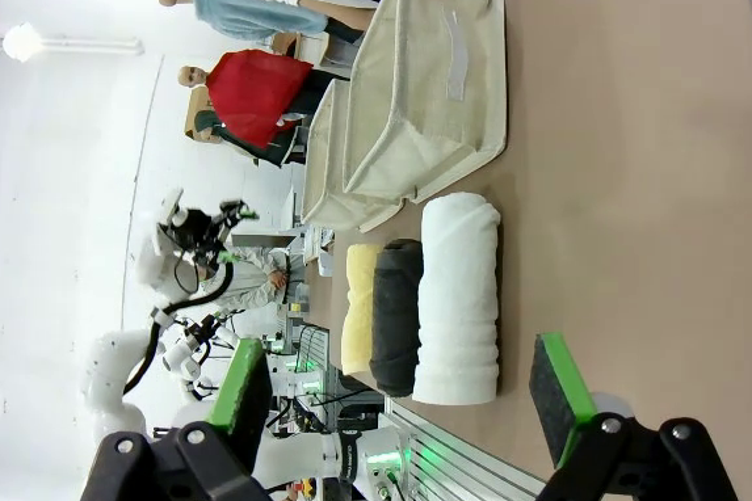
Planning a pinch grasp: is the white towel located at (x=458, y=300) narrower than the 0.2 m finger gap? Yes.
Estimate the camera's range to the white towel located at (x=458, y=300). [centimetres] The camera is separated from the white towel located at (x=458, y=300) by 44.4 cm.
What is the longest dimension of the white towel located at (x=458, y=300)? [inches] The physical length of the white towel located at (x=458, y=300) comes to roughly 8.0 in.
